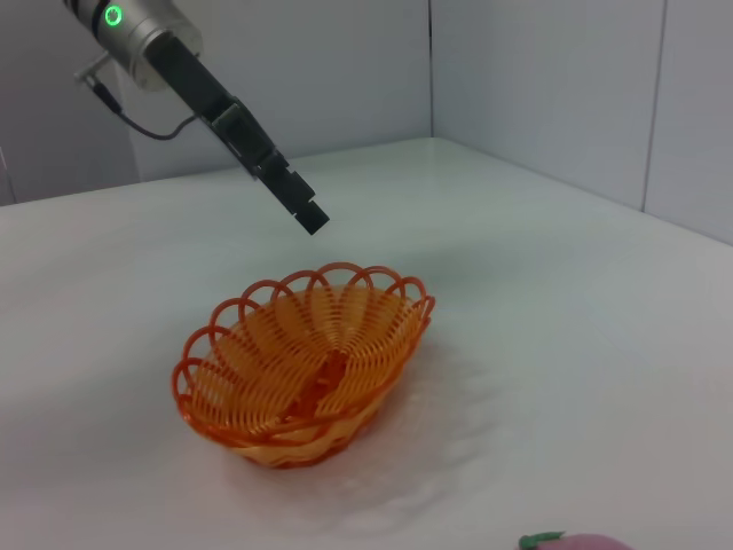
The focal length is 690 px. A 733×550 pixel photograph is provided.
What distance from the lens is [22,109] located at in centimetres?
100.5

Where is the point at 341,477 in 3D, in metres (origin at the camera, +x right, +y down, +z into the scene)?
(-0.016, 0.099, 0.344)

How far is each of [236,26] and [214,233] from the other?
30.9 centimetres

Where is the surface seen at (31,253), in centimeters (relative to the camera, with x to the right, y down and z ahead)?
(-31.9, -2.1, 65.3)

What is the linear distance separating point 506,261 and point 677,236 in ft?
0.514

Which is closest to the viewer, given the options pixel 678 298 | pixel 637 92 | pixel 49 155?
pixel 678 298

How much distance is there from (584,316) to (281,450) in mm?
248

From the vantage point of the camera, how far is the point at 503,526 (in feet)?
1.013

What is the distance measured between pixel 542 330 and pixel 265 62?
0.564 meters

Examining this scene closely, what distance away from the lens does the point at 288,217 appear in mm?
710

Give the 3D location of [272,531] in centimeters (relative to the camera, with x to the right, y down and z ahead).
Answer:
(-4.6, 11.4, 31.4)

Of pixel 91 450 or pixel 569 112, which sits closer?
pixel 91 450

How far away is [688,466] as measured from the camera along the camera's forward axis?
0.337m

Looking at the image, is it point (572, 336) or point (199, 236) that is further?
point (199, 236)

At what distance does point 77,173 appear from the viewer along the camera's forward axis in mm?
1035

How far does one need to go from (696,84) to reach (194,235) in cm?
46.6

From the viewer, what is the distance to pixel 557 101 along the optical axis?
735mm

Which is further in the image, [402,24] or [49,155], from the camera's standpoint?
[49,155]

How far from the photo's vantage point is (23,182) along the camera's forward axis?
3.597 feet

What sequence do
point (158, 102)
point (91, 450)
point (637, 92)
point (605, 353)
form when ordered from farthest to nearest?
point (158, 102)
point (637, 92)
point (605, 353)
point (91, 450)

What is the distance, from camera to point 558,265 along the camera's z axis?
56.2 cm

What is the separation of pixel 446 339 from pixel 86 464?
0.227 metres

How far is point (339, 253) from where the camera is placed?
2.003 feet
